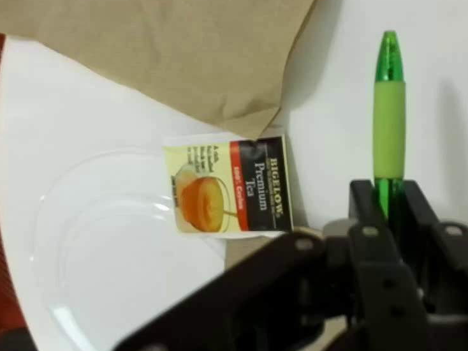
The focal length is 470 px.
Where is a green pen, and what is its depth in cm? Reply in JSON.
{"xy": [389, 127], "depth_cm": 15.7}
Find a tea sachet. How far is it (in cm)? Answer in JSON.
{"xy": [230, 185], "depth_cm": 22.9}
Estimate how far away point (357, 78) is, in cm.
20.6
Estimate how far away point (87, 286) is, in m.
0.297
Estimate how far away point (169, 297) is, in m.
0.280
